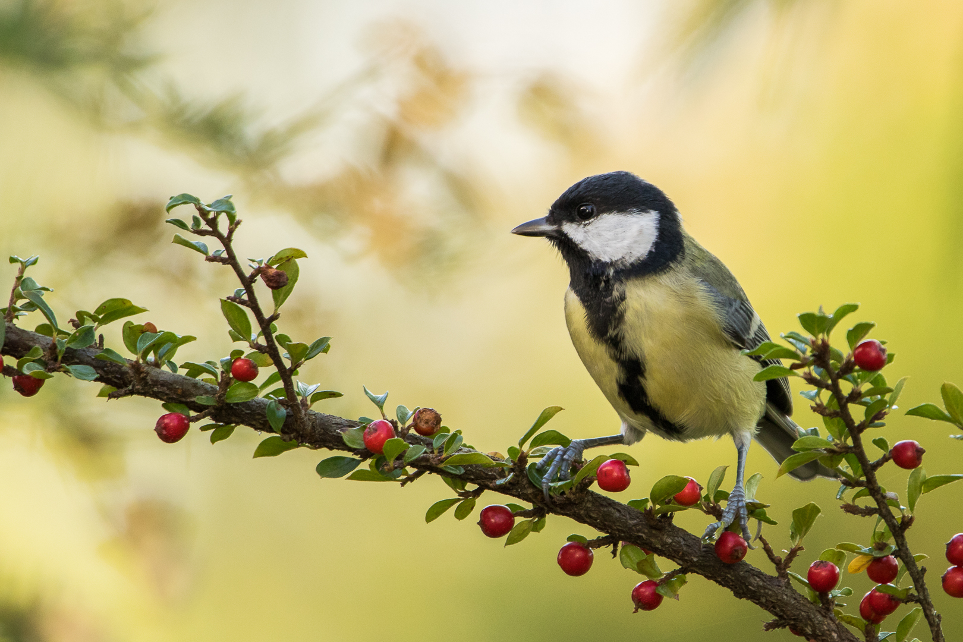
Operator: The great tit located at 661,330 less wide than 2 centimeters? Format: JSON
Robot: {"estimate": false}
